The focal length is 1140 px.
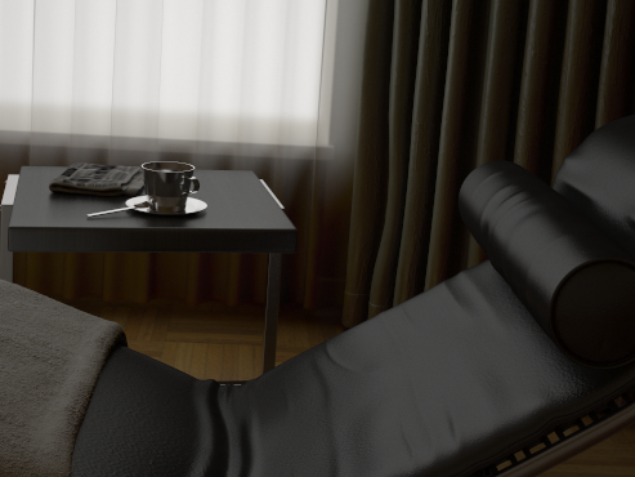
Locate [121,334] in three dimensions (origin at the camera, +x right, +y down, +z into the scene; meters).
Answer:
(-0.30, 0.15, 1.80)

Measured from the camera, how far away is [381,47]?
288 centimetres

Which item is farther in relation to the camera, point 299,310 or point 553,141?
point 299,310

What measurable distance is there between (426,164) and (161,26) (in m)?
0.78

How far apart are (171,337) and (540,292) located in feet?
5.89

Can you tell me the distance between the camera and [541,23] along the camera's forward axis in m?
2.52

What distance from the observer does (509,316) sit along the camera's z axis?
62.0 inches

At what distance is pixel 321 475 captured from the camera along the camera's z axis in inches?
56.2

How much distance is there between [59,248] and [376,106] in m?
1.19

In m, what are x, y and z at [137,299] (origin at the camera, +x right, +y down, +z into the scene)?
(-0.49, 0.16, 3.10)

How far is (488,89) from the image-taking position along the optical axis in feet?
8.59

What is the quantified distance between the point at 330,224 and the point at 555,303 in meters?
1.84

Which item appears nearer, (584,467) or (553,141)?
(584,467)

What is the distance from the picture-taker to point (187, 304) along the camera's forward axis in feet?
10.6

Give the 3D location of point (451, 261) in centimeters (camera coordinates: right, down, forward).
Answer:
(33, 5, 279)

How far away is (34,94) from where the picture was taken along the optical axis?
2950 mm

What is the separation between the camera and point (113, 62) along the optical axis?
2.94 m

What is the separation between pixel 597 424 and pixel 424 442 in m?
0.20

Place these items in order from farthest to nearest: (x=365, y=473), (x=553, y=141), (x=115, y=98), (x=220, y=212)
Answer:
(x=115, y=98) → (x=553, y=141) → (x=220, y=212) → (x=365, y=473)

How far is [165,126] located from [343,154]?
482mm

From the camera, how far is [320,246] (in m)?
3.10

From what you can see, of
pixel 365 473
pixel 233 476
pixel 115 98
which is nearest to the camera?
pixel 365 473
